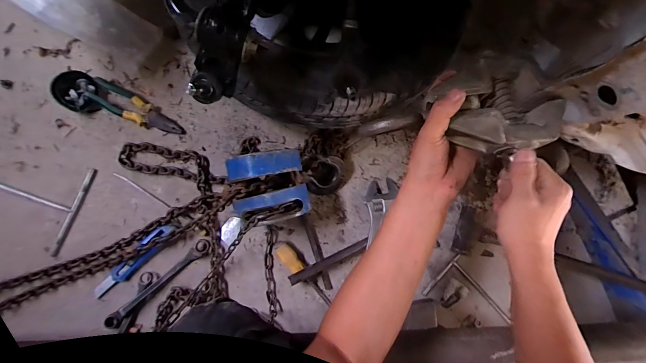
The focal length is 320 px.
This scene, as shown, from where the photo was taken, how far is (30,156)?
0.660 m

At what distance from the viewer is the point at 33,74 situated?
0.675 meters

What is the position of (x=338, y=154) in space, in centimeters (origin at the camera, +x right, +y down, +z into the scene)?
(3.3, -5.7, 68.5)

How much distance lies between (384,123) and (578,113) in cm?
21.6

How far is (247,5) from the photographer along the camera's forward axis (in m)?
0.429

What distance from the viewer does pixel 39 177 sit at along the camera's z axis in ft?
2.174

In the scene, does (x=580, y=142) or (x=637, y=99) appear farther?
(x=580, y=142)

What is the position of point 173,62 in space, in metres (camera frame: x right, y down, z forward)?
(-0.337, -0.268, 0.725)

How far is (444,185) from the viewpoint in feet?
1.201

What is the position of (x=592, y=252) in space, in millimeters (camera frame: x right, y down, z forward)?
(611, 161, 728)

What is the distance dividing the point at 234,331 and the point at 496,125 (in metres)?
0.339

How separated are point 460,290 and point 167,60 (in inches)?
32.54

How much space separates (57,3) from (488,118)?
887mm

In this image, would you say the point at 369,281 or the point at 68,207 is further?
the point at 68,207

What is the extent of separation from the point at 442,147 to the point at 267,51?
283 mm

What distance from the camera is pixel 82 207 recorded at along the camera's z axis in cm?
64.5

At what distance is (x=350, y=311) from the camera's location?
0.360 meters

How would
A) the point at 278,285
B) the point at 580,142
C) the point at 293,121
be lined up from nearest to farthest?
the point at 580,142, the point at 293,121, the point at 278,285

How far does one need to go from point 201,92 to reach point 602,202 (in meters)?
0.925

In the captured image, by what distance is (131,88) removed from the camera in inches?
27.32

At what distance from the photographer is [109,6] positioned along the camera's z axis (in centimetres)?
72.8

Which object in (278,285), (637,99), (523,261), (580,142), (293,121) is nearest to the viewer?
(637,99)
